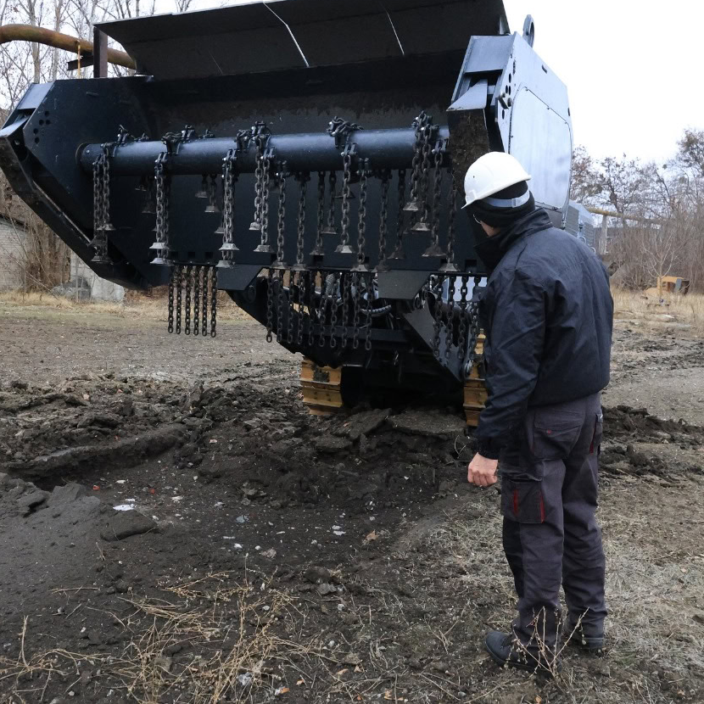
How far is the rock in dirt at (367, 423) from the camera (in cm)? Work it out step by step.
Opposite edges: (341, 434), (389, 410)
Physical span ≈ 36.0 cm
Apparent span = √((389 - 341)² + (434 - 410)²) = 54 px
Focal length ≈ 780 px
Distance from the camera = focal length · physical span / apparent span = 780 · 36.0 / 54 = 520.0 cm
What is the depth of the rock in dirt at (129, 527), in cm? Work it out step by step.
Opposite edges: (101, 537), (156, 523)
Physical span ≈ 25.3 cm
Apparent span = √((156 - 101)² + (537 - 523)²) = 57 px
Distance from the camera = focal length · physical span / apparent span = 780 · 25.3 / 57 = 346.2 cm
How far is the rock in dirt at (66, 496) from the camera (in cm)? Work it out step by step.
Opposite edges: (47, 504), (85, 487)
Physical span ≈ 20.2 cm
Apparent span = √((85 - 47)² + (504 - 487)²) = 42 px
Distance from the camera = focal length · physical span / apparent span = 780 · 20.2 / 42 = 375.1 cm
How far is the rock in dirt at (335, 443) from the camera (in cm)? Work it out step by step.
Opposite edges: (314, 444), (351, 444)
Physical span ≈ 23.9 cm
Apparent span = 351 - 314 = 37 px
Distance from the camera = focal length · physical span / apparent span = 780 · 23.9 / 37 = 503.8 cm
